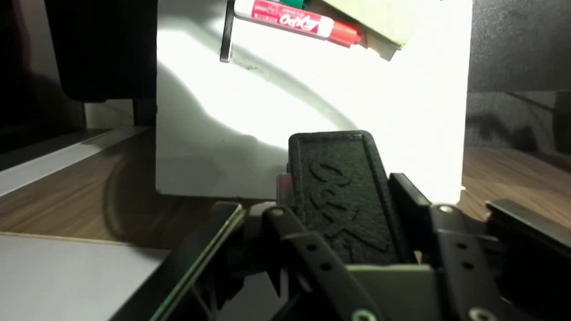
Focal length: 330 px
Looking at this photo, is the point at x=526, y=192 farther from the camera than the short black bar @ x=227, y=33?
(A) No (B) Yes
B
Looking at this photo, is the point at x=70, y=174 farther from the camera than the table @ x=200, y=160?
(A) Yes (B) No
A
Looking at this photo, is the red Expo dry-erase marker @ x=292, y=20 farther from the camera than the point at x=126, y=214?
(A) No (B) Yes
A
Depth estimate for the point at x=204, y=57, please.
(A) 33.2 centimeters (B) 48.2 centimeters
A
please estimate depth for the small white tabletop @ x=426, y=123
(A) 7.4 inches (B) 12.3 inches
B
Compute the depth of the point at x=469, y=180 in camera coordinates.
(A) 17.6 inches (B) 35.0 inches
B
